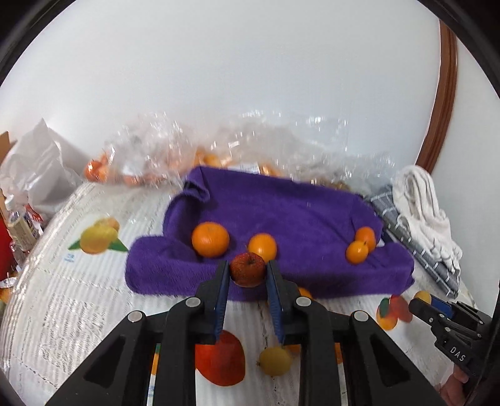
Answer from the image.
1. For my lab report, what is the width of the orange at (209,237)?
approx. 0.04 m
